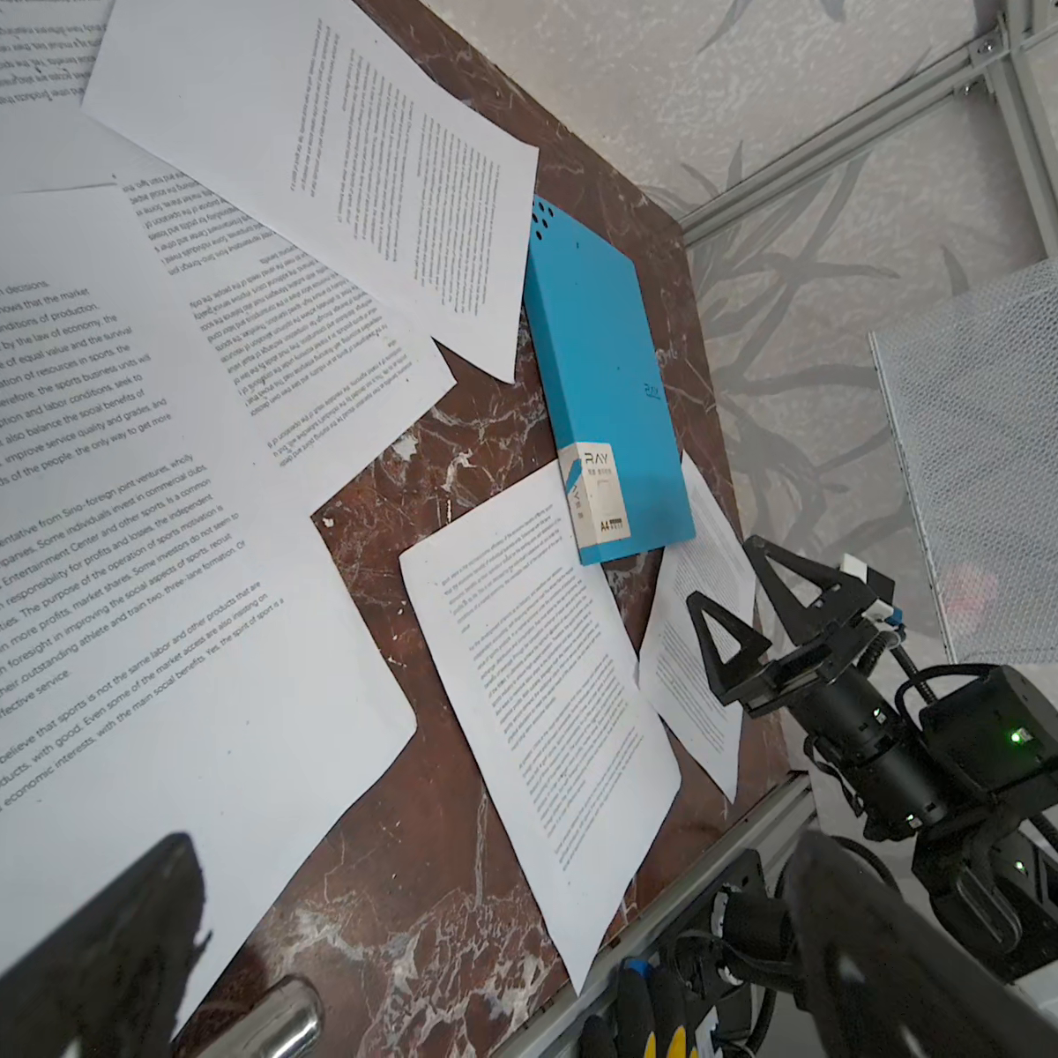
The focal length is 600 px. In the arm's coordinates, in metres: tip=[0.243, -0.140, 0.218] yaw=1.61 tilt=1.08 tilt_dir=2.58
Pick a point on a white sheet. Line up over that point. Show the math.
White sheet: at (270, 93)
Going straight down, the gripper lands at: (97, 808)
Gap right in the image ≈ 0.017 m
Gap up in the image ≈ 0.366 m
Image right, in the arm's axes = (cos(yaw), sin(yaw)) = (cos(1.61), sin(1.61)) = (-0.039, 0.999)
Image up, in the arm's axes = (-sin(yaw), cos(yaw)) = (-0.999, -0.039)
Move = gap right × image right + gap up × image up = 0.017 × (-0.039, 0.999) + 0.366 × (-0.999, -0.039) = (-0.366, 0.003) m
New position = tip + move = (0.243, -0.140) + (-0.366, 0.003) = (-0.123, -0.137) m
Length of the move = √((-0.366)² + 0.003²) = 0.366 m
Lined up before moving (within 0.02 m)? 0.366 ≥ 0.02, so no
